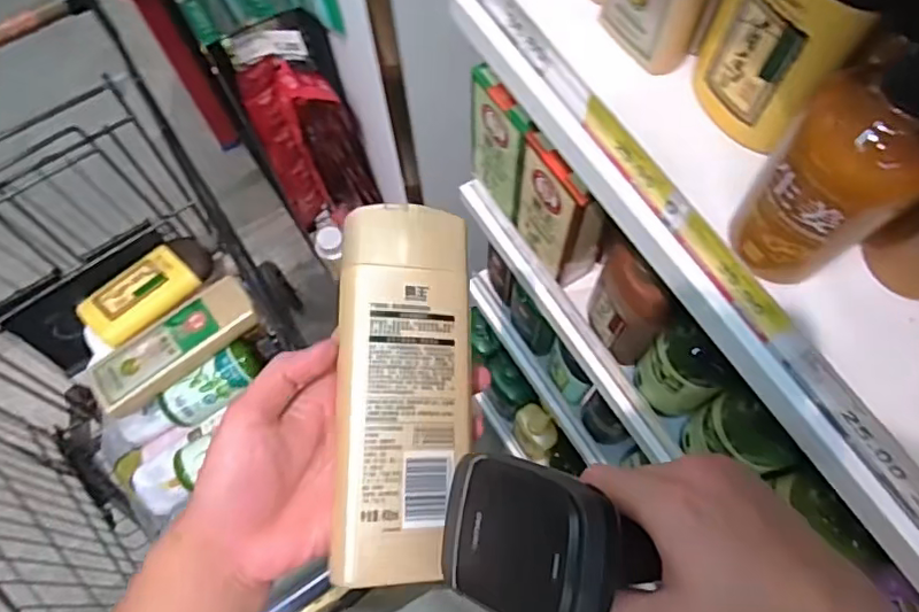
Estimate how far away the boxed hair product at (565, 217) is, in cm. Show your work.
Edges: (524, 148), (599, 253)
True span: about 13.3 cm
Apparent span = sqrt((599 - 524)^2 + (253 - 148)^2) = 129 px
Focal length: about 640 px
Distance = focal length * true span / apparent span = 640 * 13.3 / 129 = 66.0 cm
